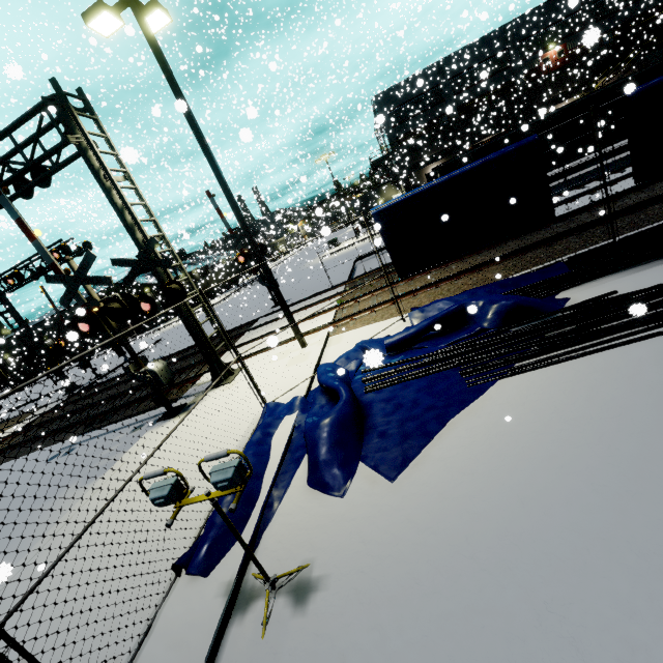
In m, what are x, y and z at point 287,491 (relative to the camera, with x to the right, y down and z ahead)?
(-0.67, 2.45, 5.08)

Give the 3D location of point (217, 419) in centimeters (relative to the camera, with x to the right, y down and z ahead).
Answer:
(-291, 222, 841)

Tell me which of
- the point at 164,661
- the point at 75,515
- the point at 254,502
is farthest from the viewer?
the point at 75,515

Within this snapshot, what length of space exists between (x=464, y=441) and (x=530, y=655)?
230 cm

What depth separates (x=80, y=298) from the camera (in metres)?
9.14

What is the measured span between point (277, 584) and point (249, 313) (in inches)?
864

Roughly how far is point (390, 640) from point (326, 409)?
399 cm

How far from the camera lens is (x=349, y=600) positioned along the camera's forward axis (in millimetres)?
3273

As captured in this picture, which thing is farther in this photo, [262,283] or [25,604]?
[262,283]

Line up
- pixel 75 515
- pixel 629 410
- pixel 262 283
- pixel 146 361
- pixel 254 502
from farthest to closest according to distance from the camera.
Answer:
pixel 262 283 → pixel 146 361 → pixel 75 515 → pixel 254 502 → pixel 629 410

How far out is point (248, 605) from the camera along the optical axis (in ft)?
12.0

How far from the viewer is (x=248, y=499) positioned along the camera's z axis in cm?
492

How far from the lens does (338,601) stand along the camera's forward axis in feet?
10.9

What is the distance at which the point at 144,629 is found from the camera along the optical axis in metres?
3.77

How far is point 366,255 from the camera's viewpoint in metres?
25.0

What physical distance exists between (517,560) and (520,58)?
54.5 metres

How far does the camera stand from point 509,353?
19.2ft

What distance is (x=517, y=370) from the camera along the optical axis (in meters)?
5.39

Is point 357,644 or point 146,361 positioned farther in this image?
point 146,361

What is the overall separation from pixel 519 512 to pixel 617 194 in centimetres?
1234

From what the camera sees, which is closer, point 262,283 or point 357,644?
point 357,644

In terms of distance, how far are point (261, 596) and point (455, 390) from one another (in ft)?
12.9

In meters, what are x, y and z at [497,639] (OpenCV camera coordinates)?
(1.28, 2.37, 2.55)
